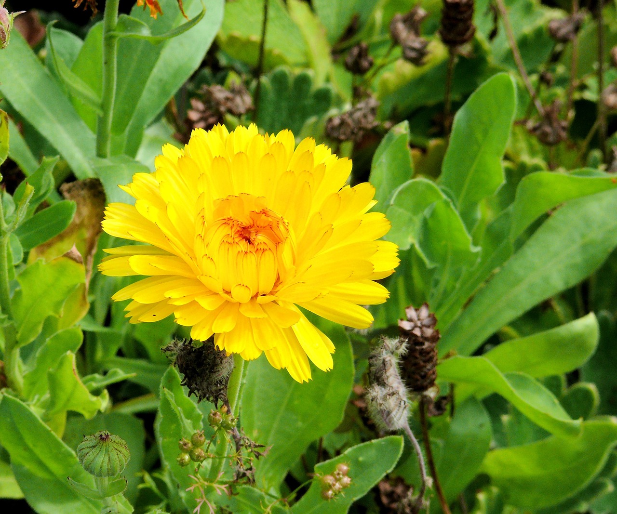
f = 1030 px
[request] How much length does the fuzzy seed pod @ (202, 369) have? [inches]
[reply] 0.6 in
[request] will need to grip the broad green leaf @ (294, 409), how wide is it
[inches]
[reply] 1.0 in
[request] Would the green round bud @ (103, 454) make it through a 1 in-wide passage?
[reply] Yes
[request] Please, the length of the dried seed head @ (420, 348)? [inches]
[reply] 0.8 in
